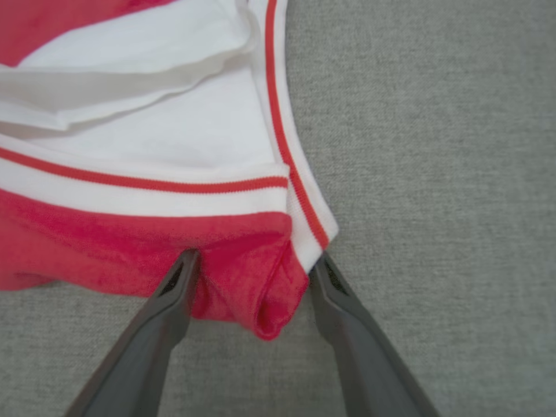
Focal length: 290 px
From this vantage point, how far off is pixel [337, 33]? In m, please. 0.13 m
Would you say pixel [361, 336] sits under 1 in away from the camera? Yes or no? No
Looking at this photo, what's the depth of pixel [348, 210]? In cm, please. 10 cm
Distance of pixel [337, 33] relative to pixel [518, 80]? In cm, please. 8 cm
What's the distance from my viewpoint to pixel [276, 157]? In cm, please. 10 cm
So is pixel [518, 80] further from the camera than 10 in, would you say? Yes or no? No
